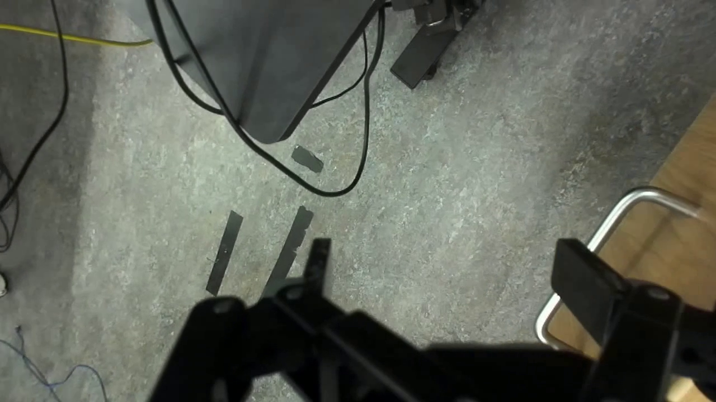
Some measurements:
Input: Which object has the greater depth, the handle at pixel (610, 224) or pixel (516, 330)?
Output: pixel (516, 330)
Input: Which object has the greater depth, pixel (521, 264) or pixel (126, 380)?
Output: pixel (126, 380)
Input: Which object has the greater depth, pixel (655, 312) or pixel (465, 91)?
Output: pixel (465, 91)
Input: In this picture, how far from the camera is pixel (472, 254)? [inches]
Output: 40.9
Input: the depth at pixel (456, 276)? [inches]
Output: 42.0
